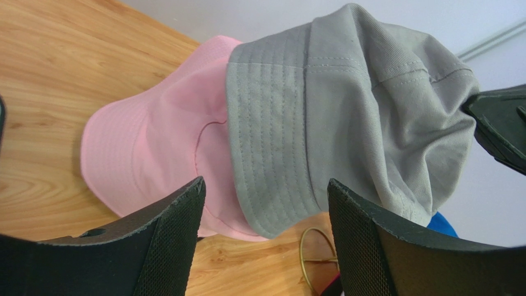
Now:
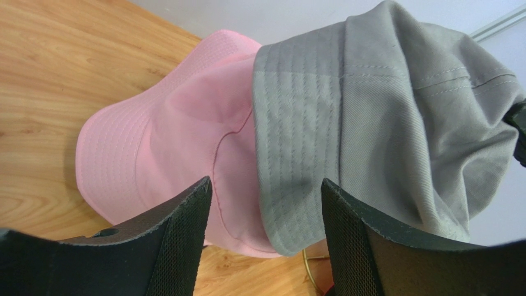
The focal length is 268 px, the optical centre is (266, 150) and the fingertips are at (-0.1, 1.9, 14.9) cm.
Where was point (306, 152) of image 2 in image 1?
[274, 133]
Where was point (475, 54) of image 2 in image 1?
[436, 52]
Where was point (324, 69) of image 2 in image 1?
[290, 61]
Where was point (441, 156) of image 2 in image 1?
[409, 144]
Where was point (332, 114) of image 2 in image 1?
[296, 99]
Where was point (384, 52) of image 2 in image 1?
[343, 46]
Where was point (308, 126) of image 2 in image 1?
[275, 109]
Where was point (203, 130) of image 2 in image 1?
[189, 120]
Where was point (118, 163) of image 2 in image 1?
[117, 151]
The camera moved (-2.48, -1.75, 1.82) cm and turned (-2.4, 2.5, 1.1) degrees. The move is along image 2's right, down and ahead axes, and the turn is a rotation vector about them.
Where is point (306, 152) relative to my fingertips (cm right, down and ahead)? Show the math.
In image 1: (274, 133)
Lens distortion: small
With the camera's turn undone = (274, 133) rotated by (2.4, -2.5, -1.1) degrees = (262, 122)
Disparity in x = 262 - 306 = -44 px
Pixels from centre = 262 - 266 = -4 px
Depth = (focal length × move right - pixels from centre × move ahead) / disparity = (268 × (-2.48) - (-4) × 1.82) / (-44) = (-664.64 - (-7.28)) / (-44) = -657.36 / (-44) = 14.9 cm
Right of the camera = (x - centre x) × depth / focal length = (306 - 266) × 14.9 / 268 = 2.2 cm
Down from the camera = (y - centre y) × depth / focal length = (152 - 150) × 14.9 / 268 = 0.1 cm
From the fingertips = (right, down, depth) - fingertips = (2.2, 0.1, 14.9) - (-0.1, 1.9, 14.9) = (2.3, -1.8, 0.0) cm
Between the fingers? maybe
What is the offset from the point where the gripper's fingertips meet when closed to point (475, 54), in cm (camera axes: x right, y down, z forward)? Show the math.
In image 1: (436, 52)
Lens distortion: small
With the camera's turn undone = (436, 52) rotated by (2.4, -2.5, -1.1) degrees = (421, 39)
Disparity in x = 421 - 475 = -54 px
Pixels from centre = 421 - 266 = 155 px
Depth = (focal length × move right - pixels from centre × move ahead) / disparity = (268 × (-2.48) - 155 × 1.82) / (-54) = (-664.64 - 282.1) / (-54) = -946.74 / (-54) = 17.5 cm
Right of the camera ≈ 13.8 cm
Down from the camera ≈ -6.3 cm
From the fingertips = (right, down, depth) - fingertips = (13.8, -6.3, 17.5) - (-0.1, 1.9, 14.9) = (13.9, -8.2, 2.6) cm
Between the fingers? no
